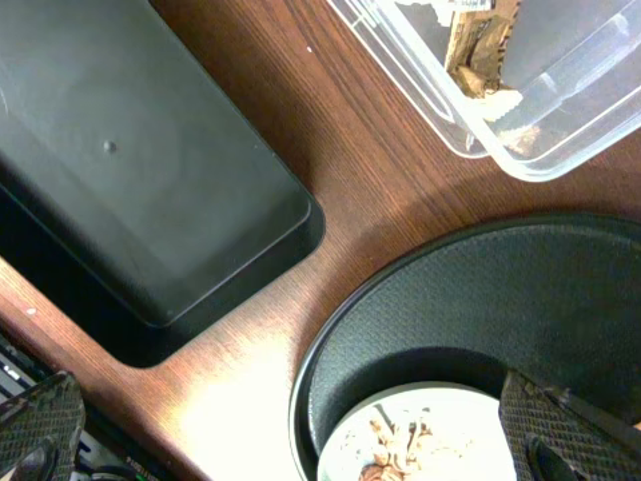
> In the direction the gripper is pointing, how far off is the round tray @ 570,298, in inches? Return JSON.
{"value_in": 7.8}
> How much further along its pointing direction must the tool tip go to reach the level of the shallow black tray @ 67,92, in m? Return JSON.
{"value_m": 0.228}
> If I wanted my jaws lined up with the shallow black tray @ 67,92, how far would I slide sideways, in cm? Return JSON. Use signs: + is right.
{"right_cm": -14.9}
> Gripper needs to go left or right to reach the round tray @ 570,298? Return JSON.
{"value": "right"}
